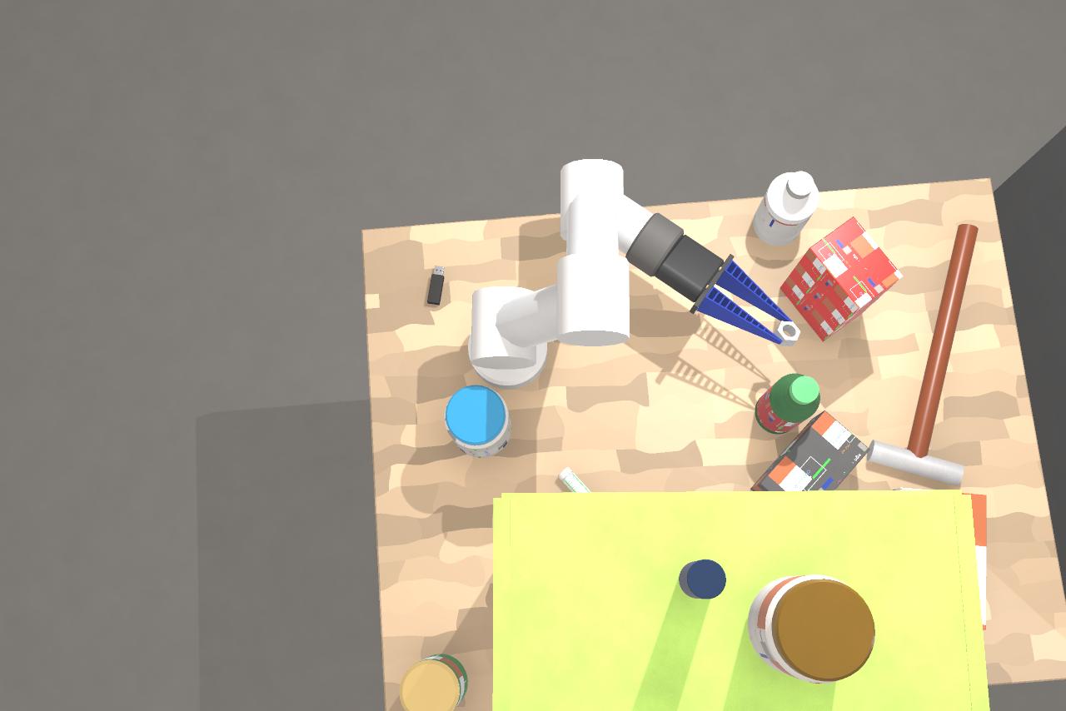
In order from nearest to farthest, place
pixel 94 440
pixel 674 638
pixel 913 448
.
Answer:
pixel 674 638 → pixel 913 448 → pixel 94 440

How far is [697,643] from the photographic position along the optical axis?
0.80 metres

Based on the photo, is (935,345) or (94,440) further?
(94,440)

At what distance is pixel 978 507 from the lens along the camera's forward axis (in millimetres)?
1283

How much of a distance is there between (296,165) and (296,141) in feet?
0.16

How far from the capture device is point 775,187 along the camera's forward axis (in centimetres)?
131.6

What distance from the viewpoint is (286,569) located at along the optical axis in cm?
195.9

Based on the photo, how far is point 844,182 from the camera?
2089mm

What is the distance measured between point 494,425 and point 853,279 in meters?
0.44

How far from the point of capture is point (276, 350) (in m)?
2.04

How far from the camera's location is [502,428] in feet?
4.17

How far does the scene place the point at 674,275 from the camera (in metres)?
1.27

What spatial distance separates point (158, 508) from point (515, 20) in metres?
1.16

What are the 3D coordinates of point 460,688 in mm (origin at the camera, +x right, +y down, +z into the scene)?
(-80, 368, 1212)

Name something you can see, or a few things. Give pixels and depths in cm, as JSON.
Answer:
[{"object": "box", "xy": [814, 459], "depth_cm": 129.1}]

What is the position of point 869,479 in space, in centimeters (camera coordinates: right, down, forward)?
(41.4, 15.2, 135.1)

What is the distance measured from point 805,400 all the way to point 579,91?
1.11m

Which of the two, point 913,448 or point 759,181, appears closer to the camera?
point 913,448
